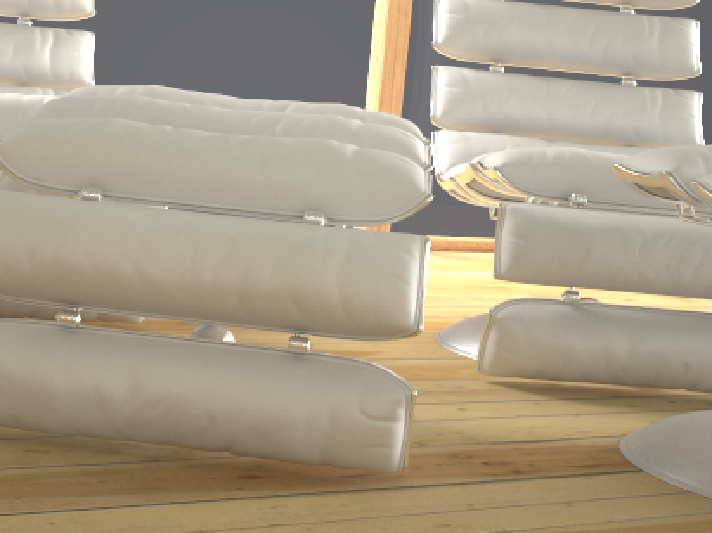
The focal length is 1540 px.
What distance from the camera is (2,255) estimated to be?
1.82 m

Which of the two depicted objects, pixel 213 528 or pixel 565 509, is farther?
pixel 565 509

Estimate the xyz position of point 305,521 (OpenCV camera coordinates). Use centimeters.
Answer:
(-6, 27, 170)

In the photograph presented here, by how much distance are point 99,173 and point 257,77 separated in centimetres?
218

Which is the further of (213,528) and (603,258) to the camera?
(603,258)

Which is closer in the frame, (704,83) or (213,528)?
(213,528)

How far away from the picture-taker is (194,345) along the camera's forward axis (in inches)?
73.7

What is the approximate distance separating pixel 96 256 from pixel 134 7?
2.14m

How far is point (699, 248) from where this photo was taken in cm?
253

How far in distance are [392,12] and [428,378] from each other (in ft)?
6.24

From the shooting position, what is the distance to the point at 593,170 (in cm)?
259

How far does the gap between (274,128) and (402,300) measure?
0.39m

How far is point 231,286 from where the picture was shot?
181cm

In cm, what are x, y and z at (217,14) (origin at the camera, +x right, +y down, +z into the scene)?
(-36, -66, 398)

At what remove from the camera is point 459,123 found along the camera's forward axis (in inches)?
122

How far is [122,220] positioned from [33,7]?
1.46 meters

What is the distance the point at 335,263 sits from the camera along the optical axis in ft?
5.95

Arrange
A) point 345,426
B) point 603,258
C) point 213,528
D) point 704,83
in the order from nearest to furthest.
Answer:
point 213,528 < point 345,426 < point 603,258 < point 704,83

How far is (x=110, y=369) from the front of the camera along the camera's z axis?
1.84 m

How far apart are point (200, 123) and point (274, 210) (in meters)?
0.23

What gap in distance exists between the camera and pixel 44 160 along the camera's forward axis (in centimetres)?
193

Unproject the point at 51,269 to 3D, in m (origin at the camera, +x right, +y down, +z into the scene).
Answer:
(-0.36, 0.00, 1.82)

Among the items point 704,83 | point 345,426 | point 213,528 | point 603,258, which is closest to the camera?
point 213,528
